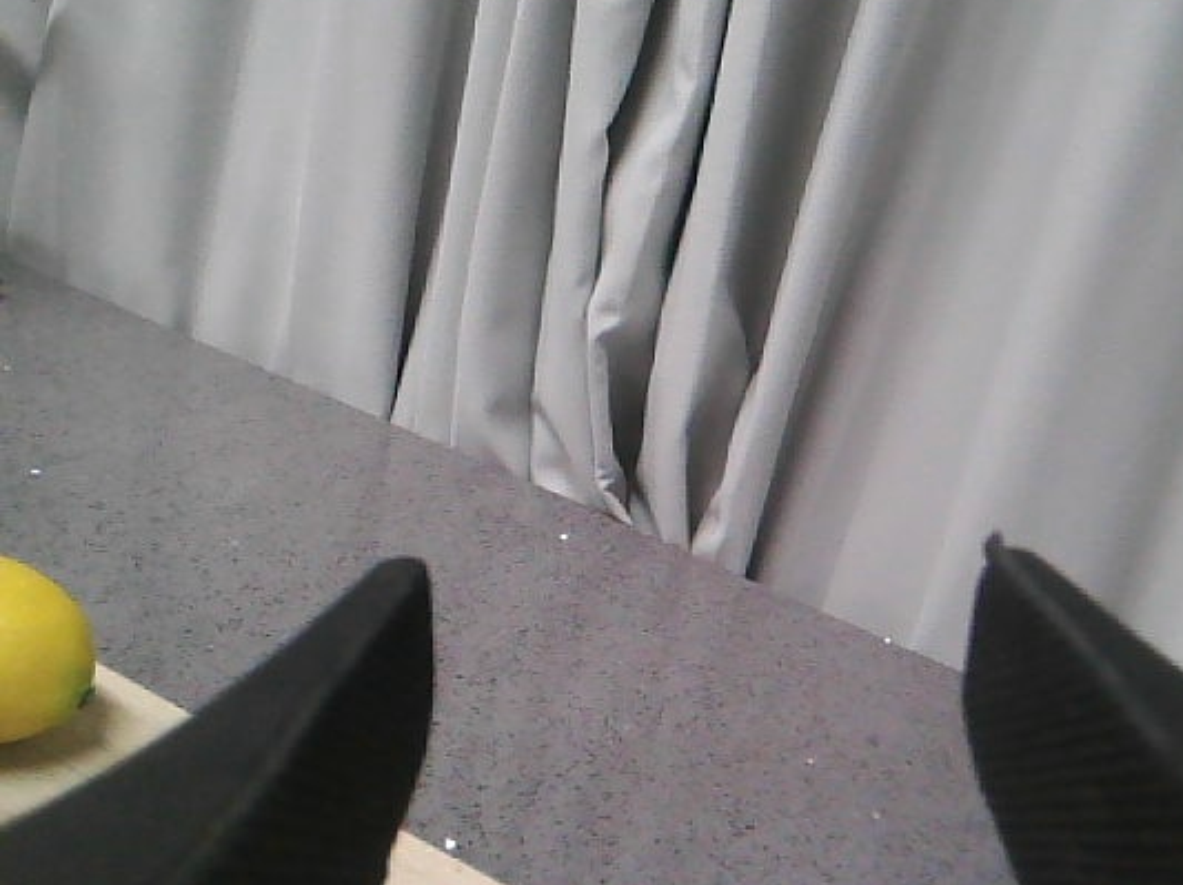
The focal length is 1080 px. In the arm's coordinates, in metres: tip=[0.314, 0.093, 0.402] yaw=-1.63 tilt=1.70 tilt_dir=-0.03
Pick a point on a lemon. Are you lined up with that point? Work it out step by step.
Lemon: pixel (34, 650)
Where the gripper would land, going straight down: below the picture
Offset right in the picture ≈ -0.203 m
Offset up in the picture ≈ 0.247 m
Picture right, in the arm's axes = (cos(yaw), sin(yaw)) = (cos(-1.63), sin(-1.63)) = (-0.059, -0.998)
Picture up, in the arm's axes = (-sin(yaw), cos(yaw)) = (0.998, -0.059)
Move = offset right × picture right + offset up × picture up = -0.203 × (-0.059, -0.998) + 0.247 × (0.998, -0.059) = (0.258, 0.188) m
New position = tip + move = (0.314, 0.093) + (0.258, 0.188) = (0.572, 0.281) m
Distance to move = √(0.258² + 0.188²) = 0.319 m
Lined up (within 0.02 m)? 0.319 ≥ 0.02, so no
